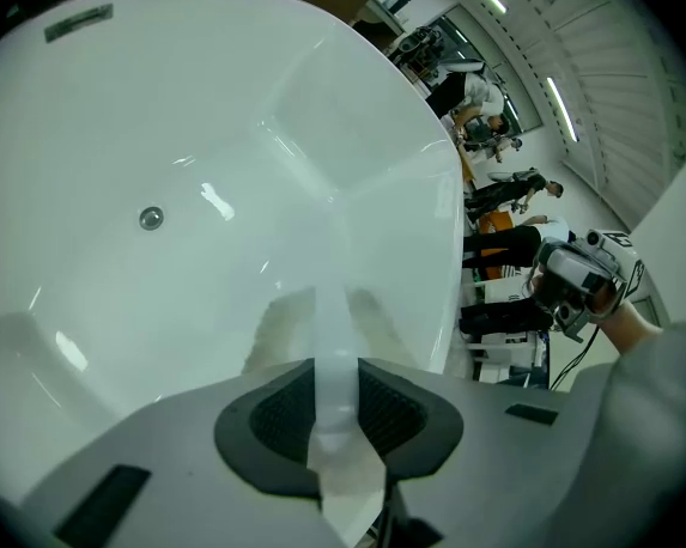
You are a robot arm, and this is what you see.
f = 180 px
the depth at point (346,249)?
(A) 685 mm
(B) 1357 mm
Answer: (A) 685 mm
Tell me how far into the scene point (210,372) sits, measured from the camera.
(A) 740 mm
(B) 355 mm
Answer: (B) 355 mm
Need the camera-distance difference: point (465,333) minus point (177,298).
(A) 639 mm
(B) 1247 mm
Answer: (B) 1247 mm
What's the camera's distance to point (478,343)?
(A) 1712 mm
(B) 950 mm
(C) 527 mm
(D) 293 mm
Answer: (A) 1712 mm
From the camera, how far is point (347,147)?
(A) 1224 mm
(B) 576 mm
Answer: (B) 576 mm
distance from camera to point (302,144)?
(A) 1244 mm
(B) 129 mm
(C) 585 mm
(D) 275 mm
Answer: (C) 585 mm
